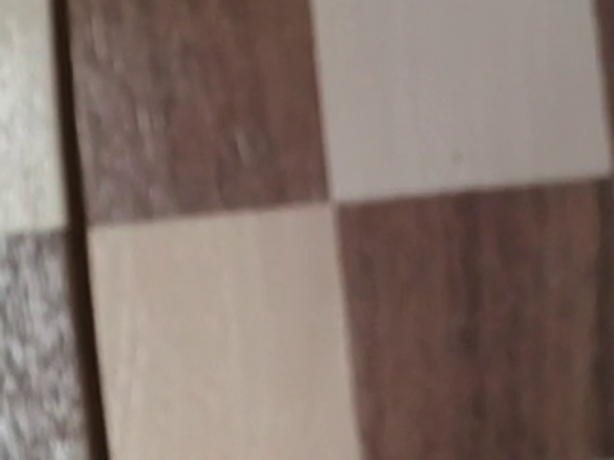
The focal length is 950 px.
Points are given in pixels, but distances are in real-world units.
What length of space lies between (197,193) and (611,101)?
1.79 inches

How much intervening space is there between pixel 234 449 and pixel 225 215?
26 mm

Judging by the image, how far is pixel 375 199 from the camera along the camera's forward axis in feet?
0.333

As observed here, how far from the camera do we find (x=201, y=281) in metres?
0.104

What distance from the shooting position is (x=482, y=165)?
100 mm

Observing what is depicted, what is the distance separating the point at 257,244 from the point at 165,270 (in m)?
0.011

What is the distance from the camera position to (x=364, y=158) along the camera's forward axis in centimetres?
10.2

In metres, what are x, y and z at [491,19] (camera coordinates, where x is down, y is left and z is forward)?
(-0.022, -0.020, 0.099)

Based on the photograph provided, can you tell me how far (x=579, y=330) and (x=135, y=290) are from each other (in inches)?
1.91

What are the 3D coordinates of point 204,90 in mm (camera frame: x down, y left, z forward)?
(-15, 11, 104)

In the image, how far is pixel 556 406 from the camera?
98 millimetres

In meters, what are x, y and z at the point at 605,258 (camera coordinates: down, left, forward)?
(0.003, -0.031, 0.098)

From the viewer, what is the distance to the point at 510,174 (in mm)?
99

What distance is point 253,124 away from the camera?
0.339ft

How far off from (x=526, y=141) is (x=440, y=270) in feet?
0.054

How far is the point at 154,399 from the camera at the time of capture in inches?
4.15

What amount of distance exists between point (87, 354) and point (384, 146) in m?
0.041

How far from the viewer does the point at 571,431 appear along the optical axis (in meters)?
0.098
